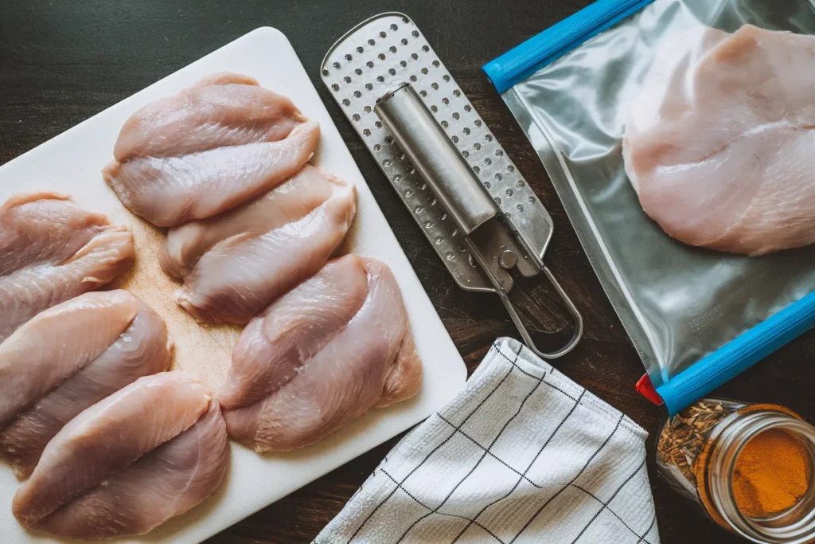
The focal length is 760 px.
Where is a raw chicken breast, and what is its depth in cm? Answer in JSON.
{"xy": [208, 150], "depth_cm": 48.4}
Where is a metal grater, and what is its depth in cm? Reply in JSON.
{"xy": [442, 162], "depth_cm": 48.4}
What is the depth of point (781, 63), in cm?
50.8
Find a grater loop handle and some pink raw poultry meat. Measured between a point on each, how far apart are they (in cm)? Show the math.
Grater loop handle: pixel (517, 315), depth ≈ 51.6 cm
Pink raw poultry meat: pixel (128, 462), depth ≈ 47.5 cm
Gap in the image plane ≈ 26.4 cm
Depth gap = 51.6 − 47.5 = 4.1 cm
Straight-line distance = √(gap in the image plane² + depth gap²) = √(26.4² + 4.1²) = 26.7 cm
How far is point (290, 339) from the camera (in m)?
0.484
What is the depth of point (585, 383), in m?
0.529
